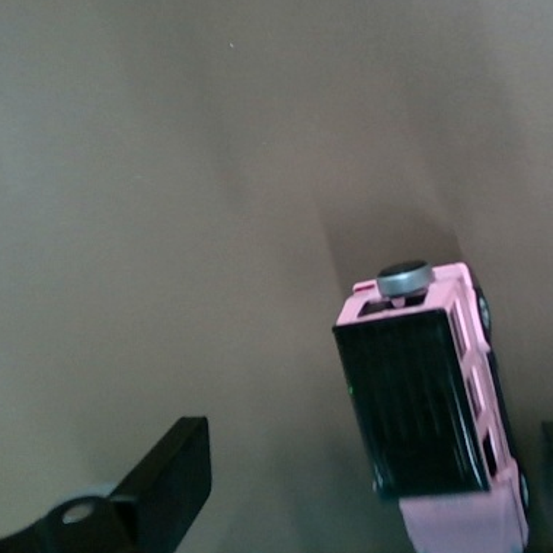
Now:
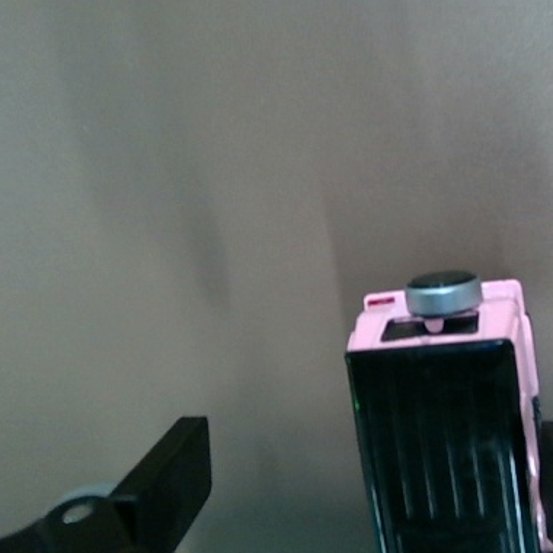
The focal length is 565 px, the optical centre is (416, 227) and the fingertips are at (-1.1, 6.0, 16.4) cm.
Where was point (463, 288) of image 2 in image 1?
[417, 273]
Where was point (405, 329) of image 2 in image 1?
[376, 307]
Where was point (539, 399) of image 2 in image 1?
[494, 353]
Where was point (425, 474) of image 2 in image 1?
[396, 409]
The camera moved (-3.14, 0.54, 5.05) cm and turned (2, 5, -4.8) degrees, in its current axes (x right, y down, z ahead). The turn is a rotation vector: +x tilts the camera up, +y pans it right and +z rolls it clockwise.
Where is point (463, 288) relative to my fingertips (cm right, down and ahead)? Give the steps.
In image 1: (417, 273)
Lens distortion: small
With the camera's turn undone = (417, 273) rotated by (-2, -5, 4.8) degrees = (363, 291)
Shift in x = 363 - 463 = -100 px
Pixels from centre = 363 - 416 = -53 px
Depth = (focal length * move right - pixels from centre * move ahead) / shift = (565 * (-3.14) - (-53) * 5.05) / (-100) = (-1774.1 - (-267.65)) / (-100) = -1506.45 / (-100) = 15.1 cm
Right of the camera = (x - centre x) * depth / focal length = (463 - 416) * 15.1 / 565 = 1.3 cm
Down from the camera = (y - centre y) * depth / focal length = (288 - 227) * 15.1 / 565 = 1.6 cm
From the fingertips = (right, down, depth) - fingertips = (1.3, 1.6, 15.1) - (-1.1, 6.0, 16.4) = (2.4, -4.4, -1.3) cm
Would closing now pinch that exact spot? no
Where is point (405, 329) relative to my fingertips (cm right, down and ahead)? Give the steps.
In image 1: (376, 307)
Lens distortion: small
With the camera's turn undone = (376, 307) rotated by (-2, -5, 4.8) degrees = (318, 322)
Shift in x = 318 - 405 = -87 px
Pixels from centre = 318 - 416 = -98 px
Depth = (focal length * move right - pixels from centre * move ahead) / shift = (565 * (-3.14) - (-98) * 5.05) / (-87) = (-1774.1 - (-494.9)) / (-87) = -1279.2 / (-87) = 14.7 cm
Right of the camera = (x - centre x) * depth / focal length = (405 - 416) * 14.7 / 565 = -0.3 cm
Down from the camera = (y - centre y) * depth / focal length = (329 - 227) * 14.7 / 565 = 2.7 cm
From the fingertips = (right, down, depth) - fingertips = (-0.3, 2.7, 14.7) - (-1.1, 6.0, 16.4) = (0.8, -3.3, -1.7) cm
Would closing now pinch that exact spot? no
